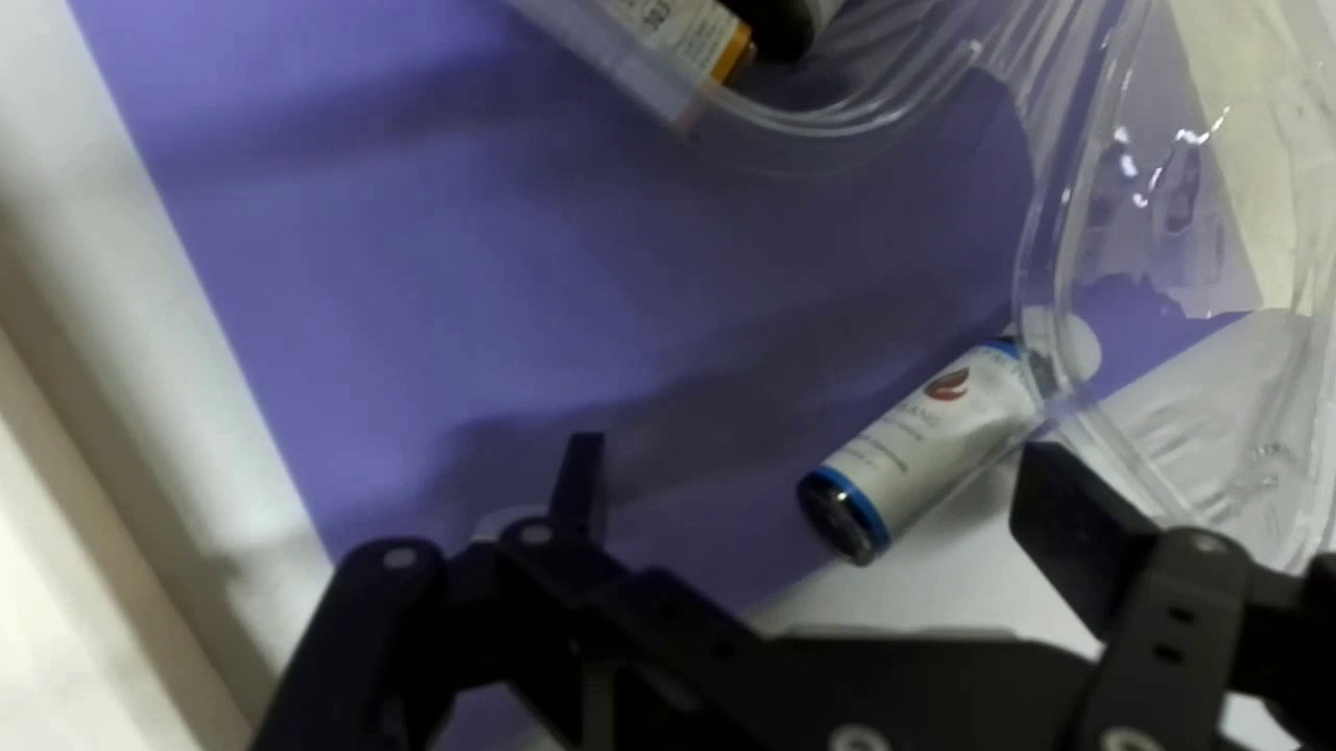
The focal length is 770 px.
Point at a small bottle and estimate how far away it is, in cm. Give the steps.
Position in the image: (948, 429)
Edge pixels: (820, 533), (1022, 370)
Size in pixels = sqrt((1022 - 820)**2 + (533 - 370)**2) = 260 px
Physical size ~ 5.9 cm
Distance from the camera = focal length * physical size / size in pixels = 770 * 5.9 / 260 = 17.5 cm
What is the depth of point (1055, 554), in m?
0.14
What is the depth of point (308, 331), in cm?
15.1
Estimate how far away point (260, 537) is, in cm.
14.8
